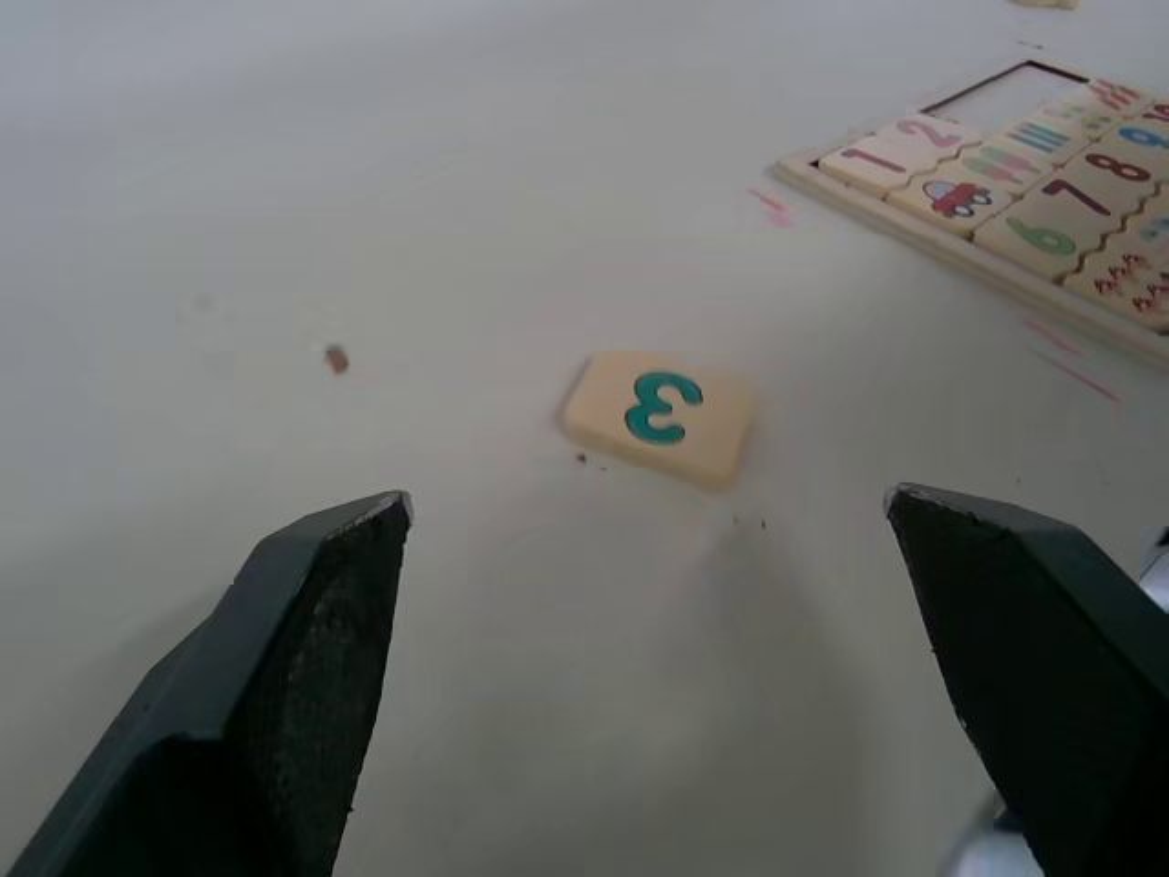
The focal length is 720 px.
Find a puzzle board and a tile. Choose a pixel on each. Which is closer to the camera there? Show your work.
Puzzle board: pixel (1045, 201), depth ~ 22.2 cm
Tile: pixel (671, 419), depth ~ 14.7 cm
Comparison: 14.7 < 22.2
Answer: tile
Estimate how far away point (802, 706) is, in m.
0.110
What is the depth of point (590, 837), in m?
0.095
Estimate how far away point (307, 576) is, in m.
0.069
